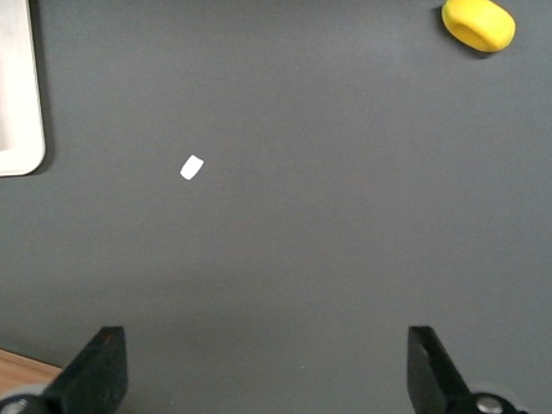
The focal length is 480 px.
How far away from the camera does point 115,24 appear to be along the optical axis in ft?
1.885

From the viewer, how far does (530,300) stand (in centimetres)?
59.7

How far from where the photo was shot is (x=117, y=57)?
581 millimetres

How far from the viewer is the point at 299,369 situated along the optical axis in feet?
2.079

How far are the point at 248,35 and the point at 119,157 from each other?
0.720 ft

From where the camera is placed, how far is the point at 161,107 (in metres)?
0.588

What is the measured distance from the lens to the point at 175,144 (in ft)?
1.950

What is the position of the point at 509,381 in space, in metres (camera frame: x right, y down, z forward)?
(0.298, 0.222, 0.617)

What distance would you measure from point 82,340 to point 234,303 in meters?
0.208

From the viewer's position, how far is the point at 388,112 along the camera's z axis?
56.9cm

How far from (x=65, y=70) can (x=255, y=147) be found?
255 mm

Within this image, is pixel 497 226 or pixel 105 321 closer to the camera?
pixel 497 226

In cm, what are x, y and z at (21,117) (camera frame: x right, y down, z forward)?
(-32.0, -11.3, 60.3)

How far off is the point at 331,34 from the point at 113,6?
26.7 cm

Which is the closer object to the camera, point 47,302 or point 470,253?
point 470,253

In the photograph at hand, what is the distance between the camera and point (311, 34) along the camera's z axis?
22.03 inches

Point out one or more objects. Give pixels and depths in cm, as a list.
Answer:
- tray (13, 83): 59.7 cm
